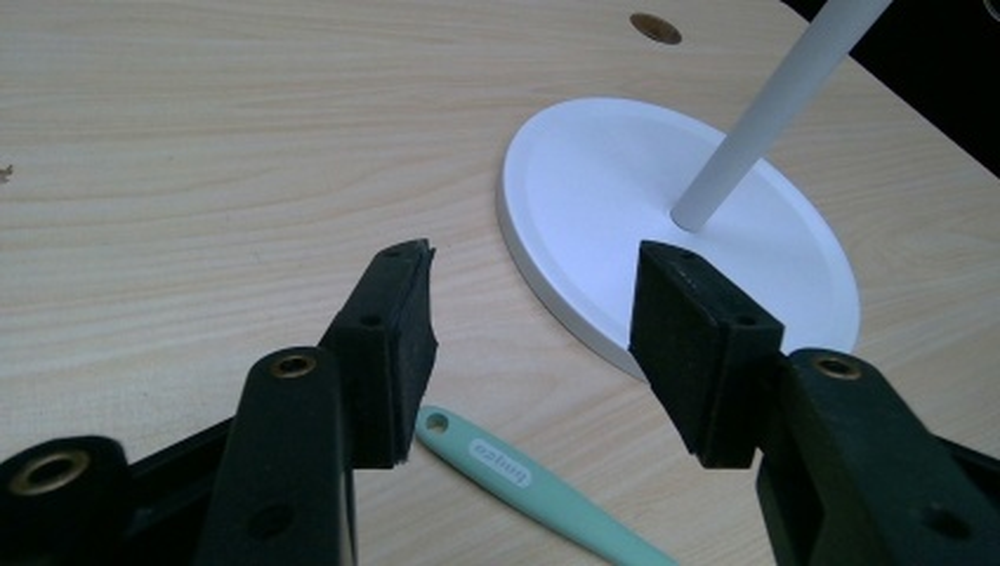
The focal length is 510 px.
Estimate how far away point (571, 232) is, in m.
0.253
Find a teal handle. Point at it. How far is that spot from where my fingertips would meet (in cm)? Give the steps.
Where the fingertips would meet: pixel (545, 292), depth ≈ 11.2 cm
Teal handle: pixel (520, 484), depth ≈ 17.7 cm
Forward = object depth - fingertip depth = 17.7 - 11.2 = 6.5 cm
Right of the fingertips ≈ -0.3 cm
Down from the fingertips ≈ 6.8 cm
Distance = √(forward² + right² + down²) = √(6.5² + (-0.3)² + 6.8²) = 9.4 cm
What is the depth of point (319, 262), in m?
0.217
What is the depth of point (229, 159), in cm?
23.7
